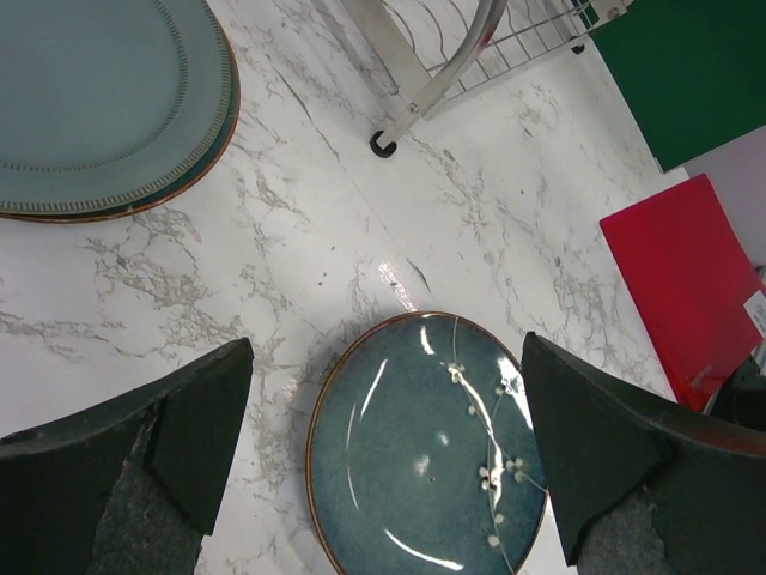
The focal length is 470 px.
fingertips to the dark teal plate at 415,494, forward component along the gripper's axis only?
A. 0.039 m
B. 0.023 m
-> B
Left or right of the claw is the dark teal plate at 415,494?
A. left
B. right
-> B
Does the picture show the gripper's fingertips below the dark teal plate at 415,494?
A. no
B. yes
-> A
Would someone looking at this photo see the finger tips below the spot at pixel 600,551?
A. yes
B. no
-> B
